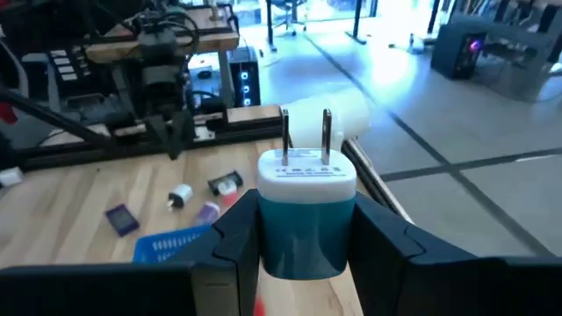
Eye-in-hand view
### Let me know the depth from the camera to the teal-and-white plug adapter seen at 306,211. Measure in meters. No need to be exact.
0.08 m.

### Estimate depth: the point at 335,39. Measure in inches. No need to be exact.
173 in.

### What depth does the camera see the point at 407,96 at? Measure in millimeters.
2745 mm.

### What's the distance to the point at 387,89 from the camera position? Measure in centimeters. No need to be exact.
287 cm.

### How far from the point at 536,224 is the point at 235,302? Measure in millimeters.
1989 mm.

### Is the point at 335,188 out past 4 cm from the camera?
Yes.

